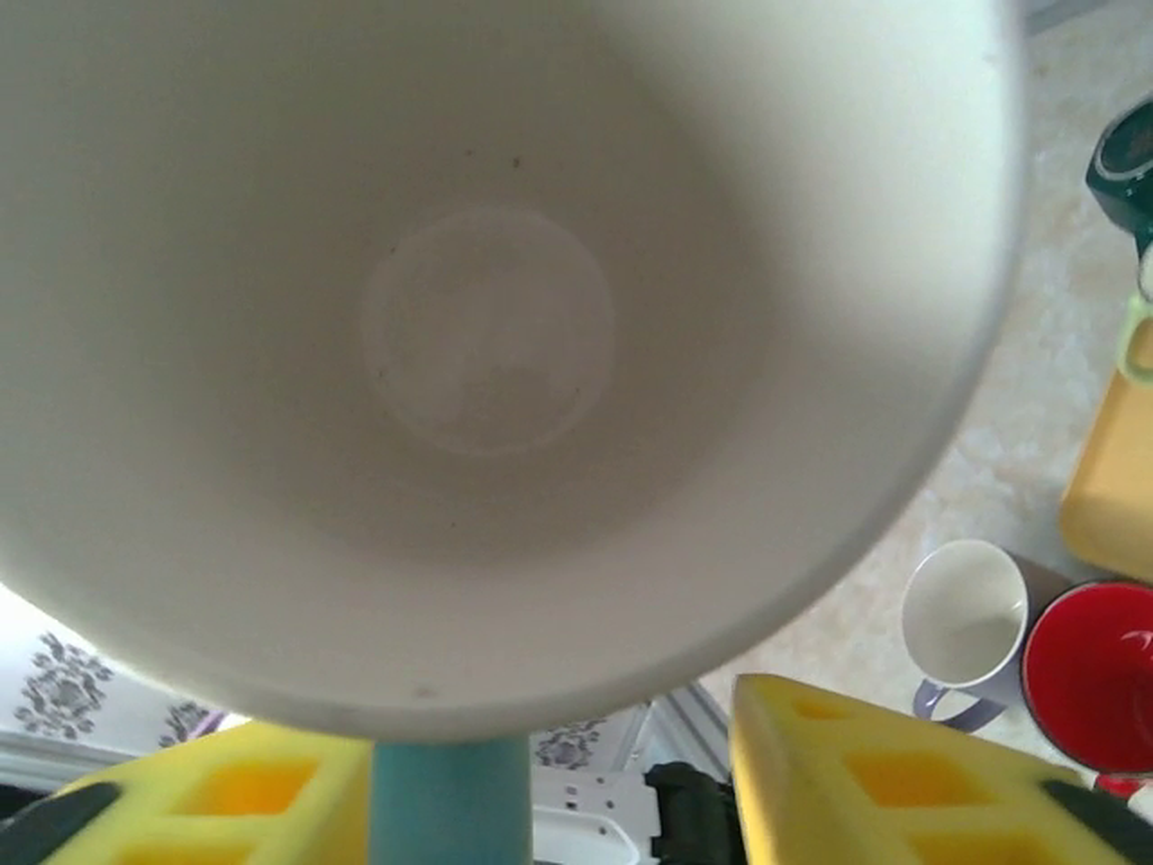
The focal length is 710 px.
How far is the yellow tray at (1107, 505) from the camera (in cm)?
45.6
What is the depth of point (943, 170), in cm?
6.4
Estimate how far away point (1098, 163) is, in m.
0.388
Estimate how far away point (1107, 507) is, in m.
0.432
